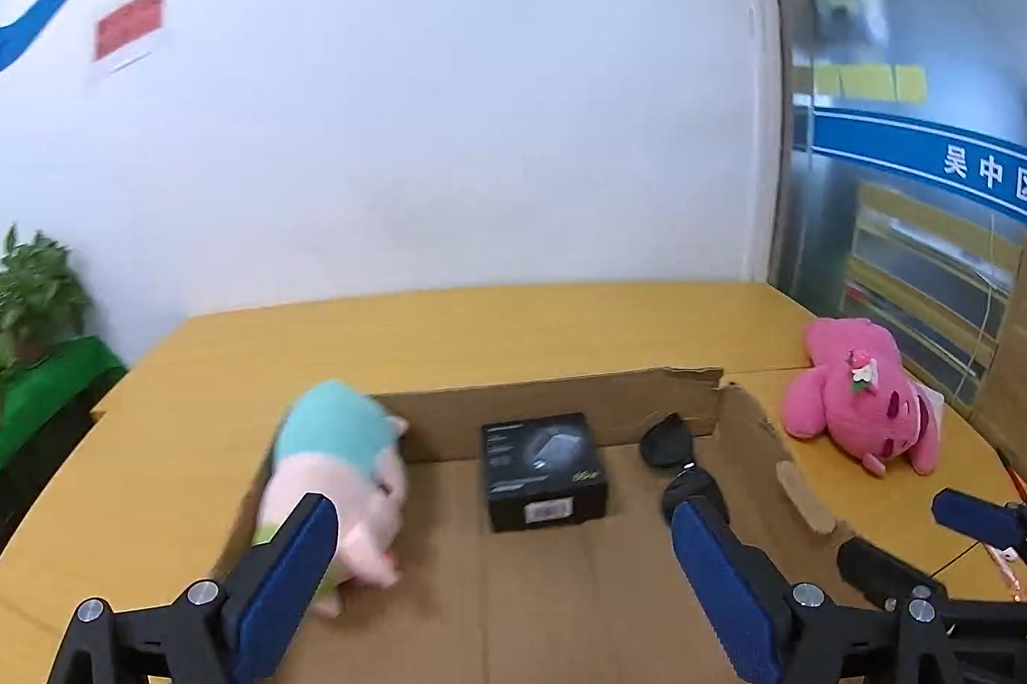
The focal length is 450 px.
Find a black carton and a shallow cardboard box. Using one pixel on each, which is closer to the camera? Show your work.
Black carton: pixel (541, 467), depth ≈ 36.6 cm
Shallow cardboard box: pixel (558, 666), depth ≈ 25.4 cm
Comparison: 25.4 < 36.6
Closer to the camera: shallow cardboard box
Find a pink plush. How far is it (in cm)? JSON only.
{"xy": [857, 393], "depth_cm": 38.0}
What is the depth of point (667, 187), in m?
0.838
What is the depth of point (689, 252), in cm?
91.5
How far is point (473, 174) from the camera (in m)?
0.801
